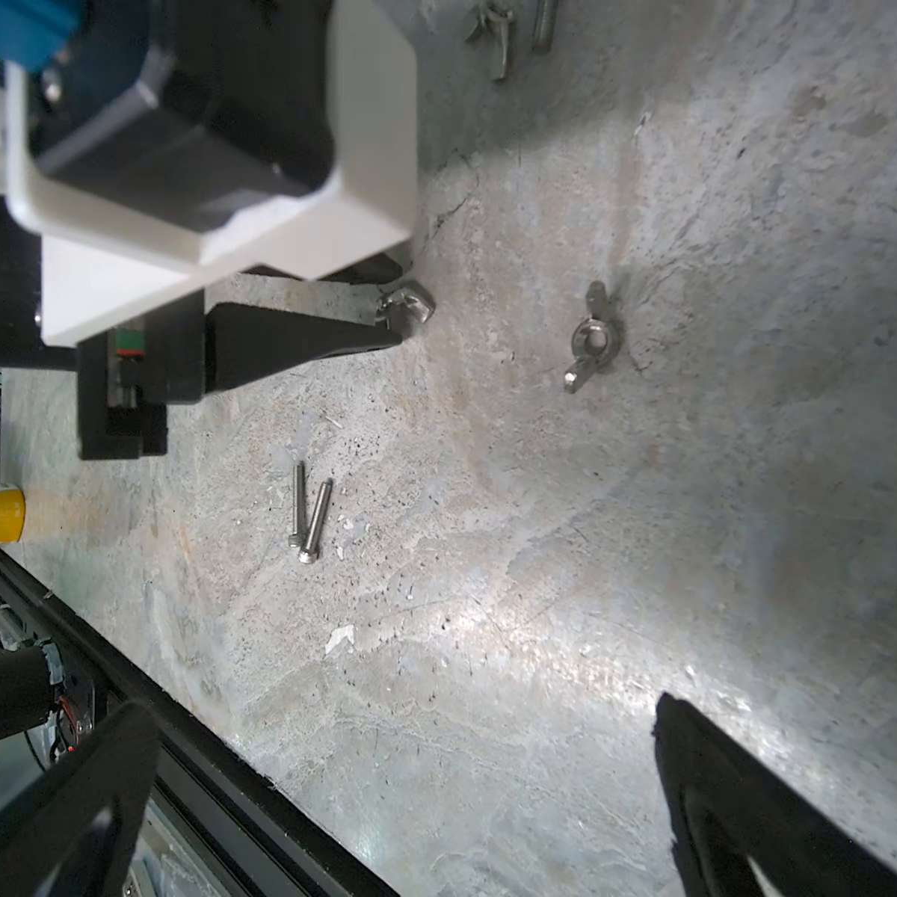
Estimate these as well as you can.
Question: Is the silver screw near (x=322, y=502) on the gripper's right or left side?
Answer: In the photo, the silver screw near (x=322, y=502) is found to the left of the gripper.

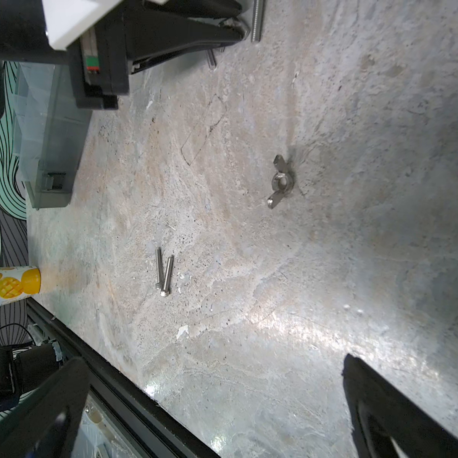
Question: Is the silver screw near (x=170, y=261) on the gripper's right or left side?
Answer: In the photo, the silver screw near (x=170, y=261) is found to the left of the gripper.

